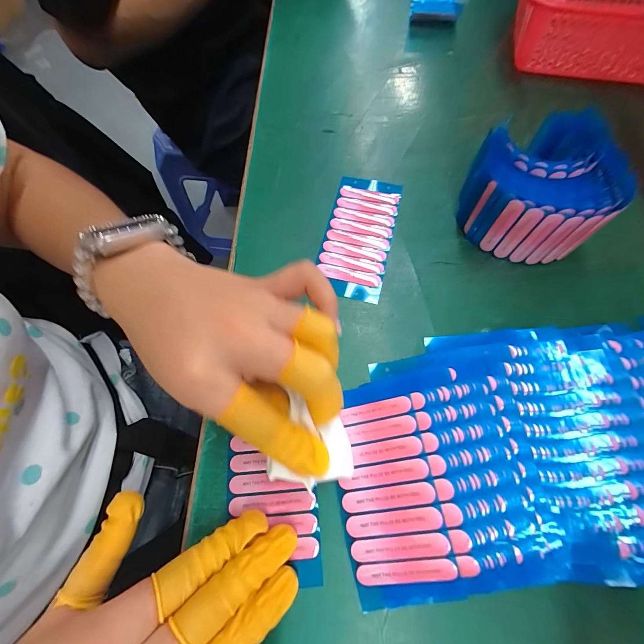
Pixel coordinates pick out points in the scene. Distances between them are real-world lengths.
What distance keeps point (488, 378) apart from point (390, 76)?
0.330 metres

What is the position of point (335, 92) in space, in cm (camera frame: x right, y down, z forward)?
(1.5, -24.3, 32.8)

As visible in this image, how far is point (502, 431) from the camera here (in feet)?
0.570

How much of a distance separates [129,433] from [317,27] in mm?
507

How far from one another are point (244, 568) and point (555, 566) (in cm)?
15.8

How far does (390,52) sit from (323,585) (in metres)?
0.491

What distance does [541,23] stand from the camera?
28.7 cm

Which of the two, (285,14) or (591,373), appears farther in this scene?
(285,14)

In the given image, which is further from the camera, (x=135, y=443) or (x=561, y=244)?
(x=135, y=443)

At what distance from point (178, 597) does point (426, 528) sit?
0.409ft

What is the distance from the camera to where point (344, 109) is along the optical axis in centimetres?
31.7

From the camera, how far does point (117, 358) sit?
346 mm

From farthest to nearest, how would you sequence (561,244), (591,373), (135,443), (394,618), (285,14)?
(285,14)
(135,443)
(561,244)
(591,373)
(394,618)

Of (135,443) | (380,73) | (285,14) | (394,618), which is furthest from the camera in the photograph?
(285,14)

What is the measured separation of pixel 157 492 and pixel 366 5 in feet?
2.081

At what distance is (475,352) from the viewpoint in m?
0.201

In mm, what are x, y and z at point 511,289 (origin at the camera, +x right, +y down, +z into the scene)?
(144, -24, 234)

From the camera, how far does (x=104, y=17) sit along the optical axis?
1.314 ft

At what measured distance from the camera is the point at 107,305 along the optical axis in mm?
174

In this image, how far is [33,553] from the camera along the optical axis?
22.2 cm

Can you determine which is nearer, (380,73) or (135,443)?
(135,443)

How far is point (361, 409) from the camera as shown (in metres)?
0.193

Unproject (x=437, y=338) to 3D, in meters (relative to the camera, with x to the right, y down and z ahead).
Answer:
(0.082, 0.012, 0.219)
